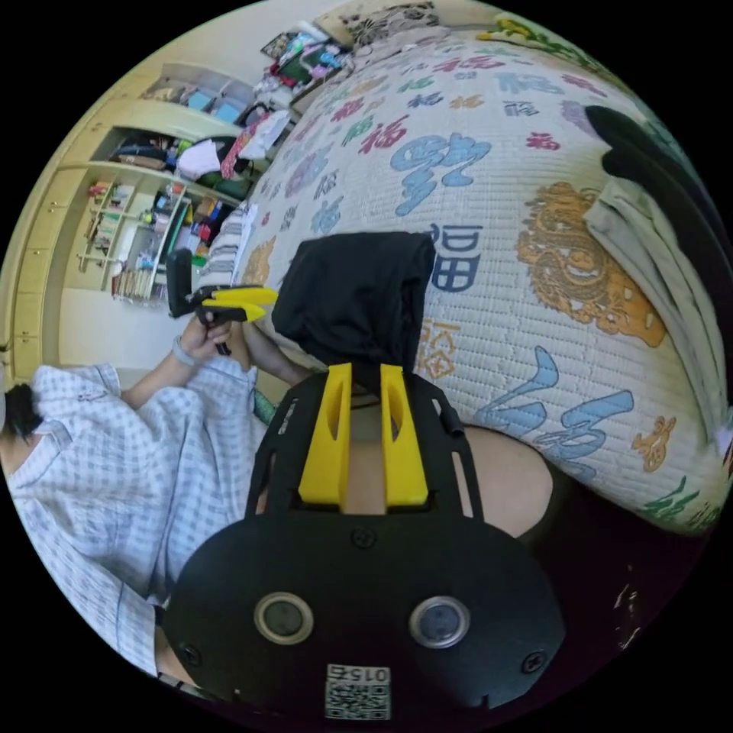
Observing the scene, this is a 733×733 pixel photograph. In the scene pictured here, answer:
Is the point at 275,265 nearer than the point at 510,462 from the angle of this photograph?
No

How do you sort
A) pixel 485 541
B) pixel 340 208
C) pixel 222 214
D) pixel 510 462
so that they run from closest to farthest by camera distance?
pixel 485 541 → pixel 510 462 → pixel 340 208 → pixel 222 214

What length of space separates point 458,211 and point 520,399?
25.3 cm

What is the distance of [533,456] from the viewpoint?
0.187m

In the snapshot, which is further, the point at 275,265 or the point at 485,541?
the point at 275,265

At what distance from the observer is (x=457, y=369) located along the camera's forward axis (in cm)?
23.7

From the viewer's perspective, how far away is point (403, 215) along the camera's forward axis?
0.278 m

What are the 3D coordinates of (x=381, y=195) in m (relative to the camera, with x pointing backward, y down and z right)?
(-0.303, -0.317, 0.031)

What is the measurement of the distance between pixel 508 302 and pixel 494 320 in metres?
0.026

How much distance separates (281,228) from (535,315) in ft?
2.166

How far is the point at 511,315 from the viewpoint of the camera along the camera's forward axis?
19.3 centimetres

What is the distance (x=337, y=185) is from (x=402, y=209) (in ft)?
0.774

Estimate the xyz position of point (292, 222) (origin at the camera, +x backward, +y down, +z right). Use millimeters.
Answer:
(-481, -414, -194)

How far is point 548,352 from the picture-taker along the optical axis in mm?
168

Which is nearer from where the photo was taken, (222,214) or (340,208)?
(340,208)

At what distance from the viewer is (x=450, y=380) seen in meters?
0.246

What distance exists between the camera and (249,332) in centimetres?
67.1

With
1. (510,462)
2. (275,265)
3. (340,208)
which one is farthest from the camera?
(275,265)

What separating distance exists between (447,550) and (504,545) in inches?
0.69

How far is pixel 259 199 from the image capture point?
0.701 metres

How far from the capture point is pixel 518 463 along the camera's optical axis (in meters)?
0.190

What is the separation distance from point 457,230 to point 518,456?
0.947 ft

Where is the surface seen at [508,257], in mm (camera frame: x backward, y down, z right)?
(-193, -135, 167)
